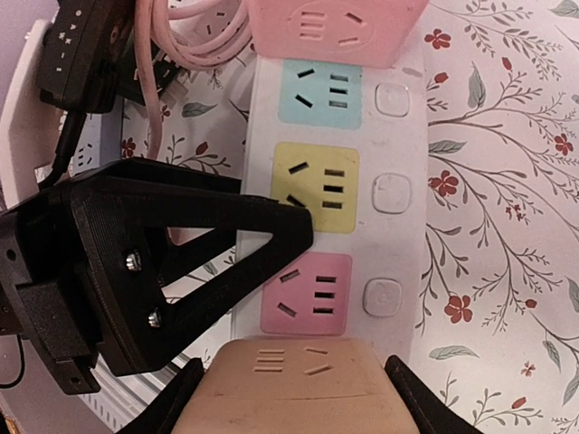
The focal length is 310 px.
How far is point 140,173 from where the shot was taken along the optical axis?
0.13 metres

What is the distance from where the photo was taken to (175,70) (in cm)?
21.9

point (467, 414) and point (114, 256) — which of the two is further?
point (467, 414)

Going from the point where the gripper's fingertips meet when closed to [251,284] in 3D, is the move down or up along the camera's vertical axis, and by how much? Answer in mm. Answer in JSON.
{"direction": "up", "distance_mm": 28}

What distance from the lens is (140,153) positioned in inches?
9.21

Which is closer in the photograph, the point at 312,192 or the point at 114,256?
the point at 114,256

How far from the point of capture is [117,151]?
23.9 cm

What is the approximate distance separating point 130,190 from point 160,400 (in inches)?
2.30

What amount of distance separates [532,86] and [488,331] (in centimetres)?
15.5

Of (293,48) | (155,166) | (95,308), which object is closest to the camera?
(95,308)

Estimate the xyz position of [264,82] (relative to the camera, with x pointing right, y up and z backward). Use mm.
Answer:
(-11, 54, -118)

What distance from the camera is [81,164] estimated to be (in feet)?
0.74

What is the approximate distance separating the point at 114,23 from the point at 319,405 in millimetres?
133

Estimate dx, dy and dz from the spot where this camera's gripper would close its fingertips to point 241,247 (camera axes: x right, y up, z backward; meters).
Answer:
(-0.020, 0.040, -0.024)

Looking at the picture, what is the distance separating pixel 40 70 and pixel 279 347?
123mm

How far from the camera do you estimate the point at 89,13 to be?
7.2 centimetres

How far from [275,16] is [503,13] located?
176 millimetres

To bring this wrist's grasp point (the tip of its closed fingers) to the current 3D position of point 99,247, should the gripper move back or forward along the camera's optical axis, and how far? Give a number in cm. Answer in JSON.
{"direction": "back", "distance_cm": 2.0}

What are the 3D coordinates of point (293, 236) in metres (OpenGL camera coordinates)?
(0.001, -0.008, -0.112)

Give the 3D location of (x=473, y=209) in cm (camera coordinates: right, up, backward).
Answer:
(10.5, 0.4, -15.6)

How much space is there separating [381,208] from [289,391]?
75 millimetres

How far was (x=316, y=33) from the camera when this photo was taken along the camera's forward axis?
100 millimetres

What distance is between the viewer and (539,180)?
0.466 feet

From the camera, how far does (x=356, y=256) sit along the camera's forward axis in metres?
0.11

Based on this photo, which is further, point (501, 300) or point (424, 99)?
point (501, 300)

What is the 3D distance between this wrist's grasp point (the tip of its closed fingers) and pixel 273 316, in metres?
0.03

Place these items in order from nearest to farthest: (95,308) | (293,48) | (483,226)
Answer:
(95,308) < (293,48) < (483,226)
